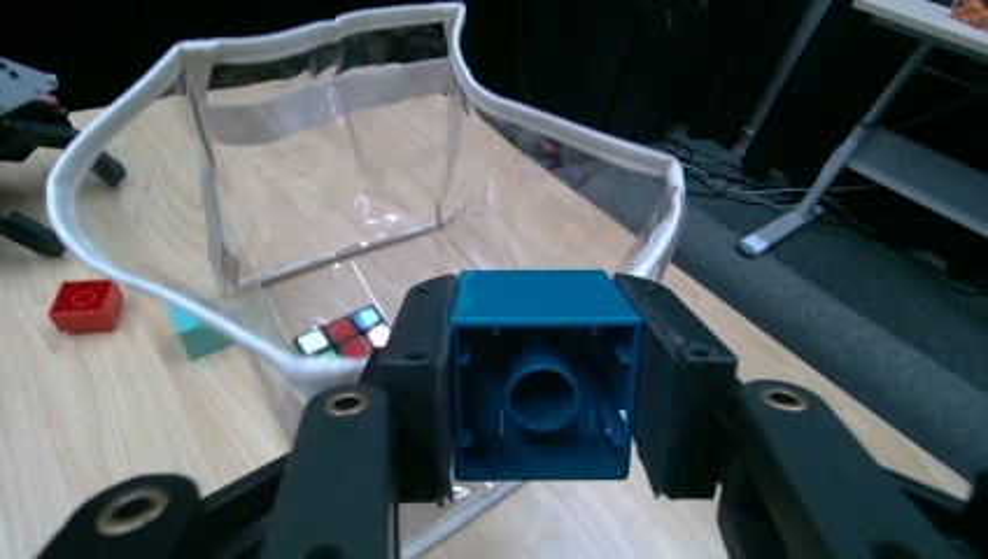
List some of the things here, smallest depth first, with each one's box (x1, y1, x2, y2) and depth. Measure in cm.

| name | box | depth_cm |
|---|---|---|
| clear plastic bag | [47, 2, 685, 438] | 31.6 |
| rubik's cube | [294, 305, 389, 359] | 31.8 |
| red toy block | [49, 280, 123, 333] | 34.2 |
| white desk | [739, 0, 988, 256] | 150.4 |

